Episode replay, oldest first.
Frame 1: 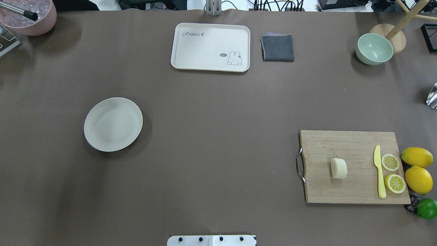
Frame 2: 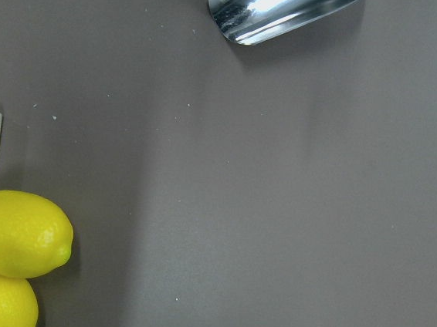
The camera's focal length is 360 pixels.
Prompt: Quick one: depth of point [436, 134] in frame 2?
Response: about 0.325 m

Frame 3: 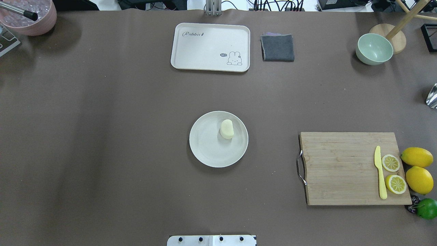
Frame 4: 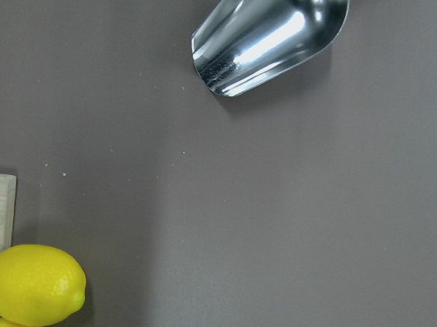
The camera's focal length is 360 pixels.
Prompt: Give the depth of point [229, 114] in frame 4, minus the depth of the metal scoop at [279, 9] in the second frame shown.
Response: 0.060 m

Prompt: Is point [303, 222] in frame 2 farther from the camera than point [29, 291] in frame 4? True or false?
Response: true

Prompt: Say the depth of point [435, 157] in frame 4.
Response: about 0.353 m

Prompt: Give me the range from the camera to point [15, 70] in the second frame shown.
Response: about 0.315 m

